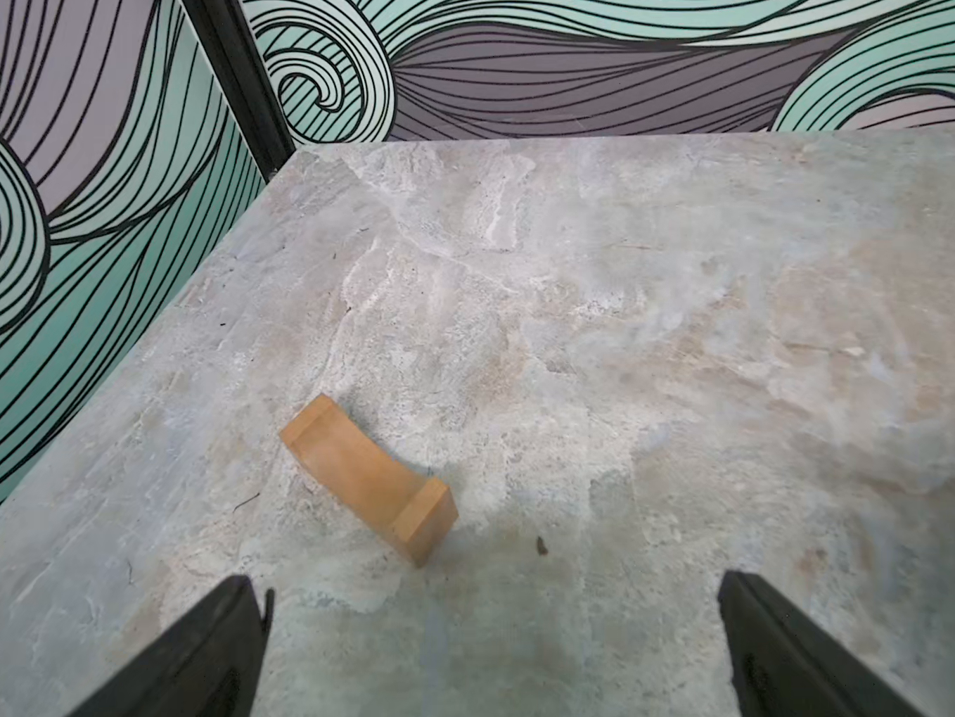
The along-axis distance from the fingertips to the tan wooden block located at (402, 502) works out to 0.073 m.
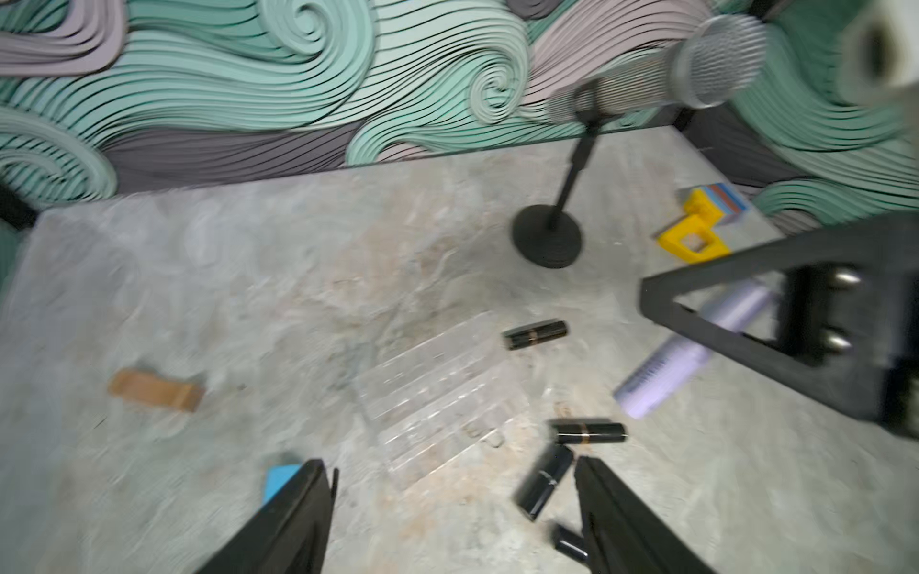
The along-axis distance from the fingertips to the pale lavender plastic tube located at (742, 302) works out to 0.061 m.
